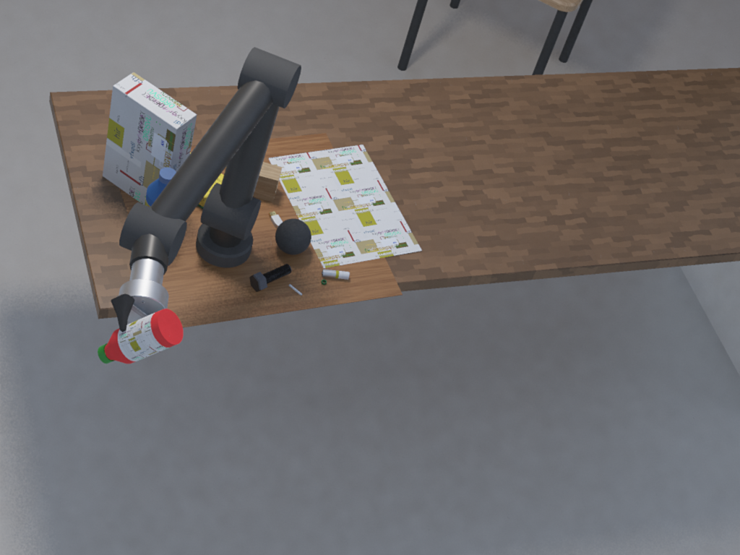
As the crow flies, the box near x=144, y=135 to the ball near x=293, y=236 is 1.1 ft.
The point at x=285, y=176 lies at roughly 9.4 ft from the camera.
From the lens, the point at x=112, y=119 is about 8.7 ft away.
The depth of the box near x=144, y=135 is 8.6 ft.
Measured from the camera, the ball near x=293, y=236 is 8.8 ft away.
